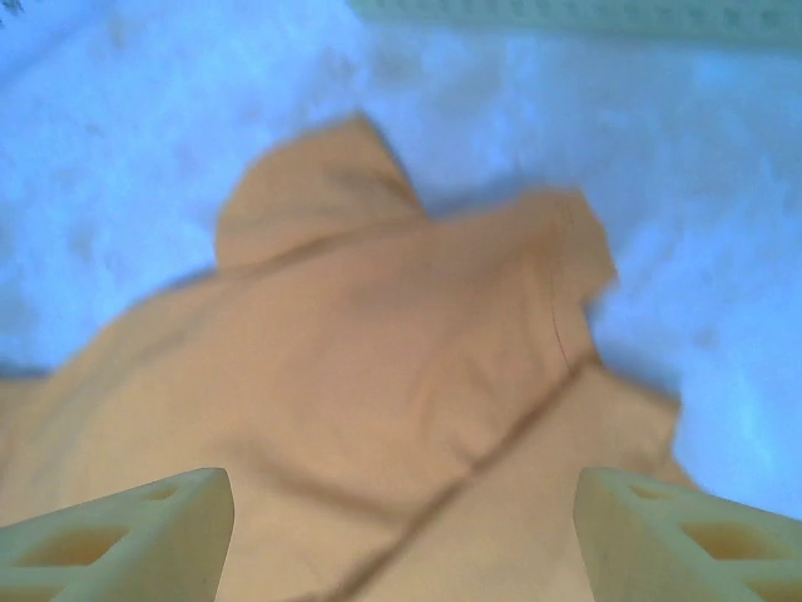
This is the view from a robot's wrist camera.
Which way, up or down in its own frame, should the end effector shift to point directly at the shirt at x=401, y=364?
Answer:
Down
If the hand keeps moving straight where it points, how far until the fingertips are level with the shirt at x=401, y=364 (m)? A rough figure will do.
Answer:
Approximately 0.16m
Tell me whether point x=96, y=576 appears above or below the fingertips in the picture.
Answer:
Below
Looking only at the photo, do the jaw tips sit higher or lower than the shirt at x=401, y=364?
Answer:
Lower
